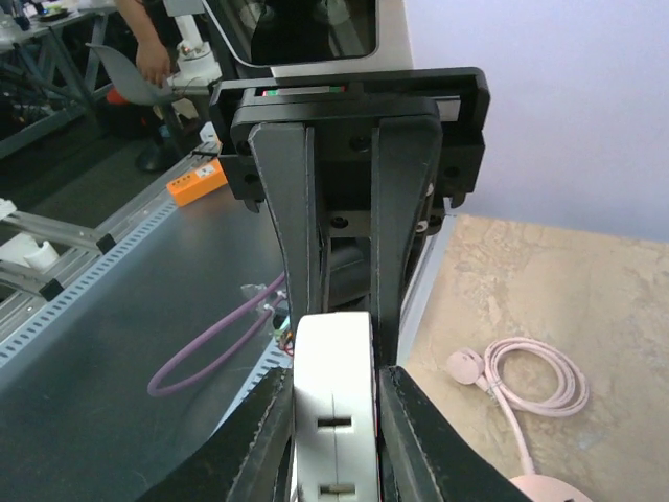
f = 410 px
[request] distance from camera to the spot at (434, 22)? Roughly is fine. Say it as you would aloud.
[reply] five hundred thirty-nine millimetres
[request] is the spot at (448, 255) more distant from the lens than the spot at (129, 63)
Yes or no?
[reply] no
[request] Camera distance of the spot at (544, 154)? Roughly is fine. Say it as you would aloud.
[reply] five hundred ninety-three millimetres
